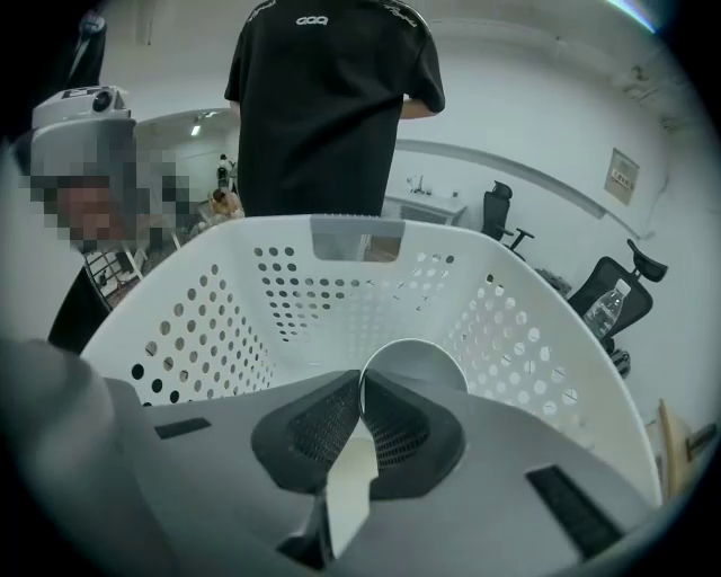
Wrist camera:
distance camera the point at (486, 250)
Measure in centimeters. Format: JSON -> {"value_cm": 13.5}
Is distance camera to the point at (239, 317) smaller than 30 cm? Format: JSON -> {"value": true}
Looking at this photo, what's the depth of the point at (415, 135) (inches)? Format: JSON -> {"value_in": 70.3}
